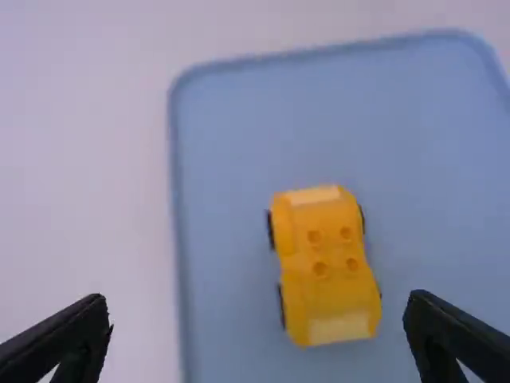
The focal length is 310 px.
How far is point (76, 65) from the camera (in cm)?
26.7
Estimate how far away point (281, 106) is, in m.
0.237
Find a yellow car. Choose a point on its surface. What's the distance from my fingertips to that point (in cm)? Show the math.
Where the fingertips would meet: pixel (258, 309), depth ≈ 9.5 cm
Yellow car: pixel (330, 297), depth ≈ 15.1 cm
Forward = object depth - fingertip depth = 15.1 - 9.5 = 5.6 cm
Right of the fingertips ≈ 3.5 cm
Down from the fingertips ≈ 1.5 cm
Total distance = sqrt(forward^2 + right^2 + down^2) = sqrt(5.6^2 + 3.5^2 + 1.5^2) = 6.8 cm
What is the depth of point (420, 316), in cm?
8.6
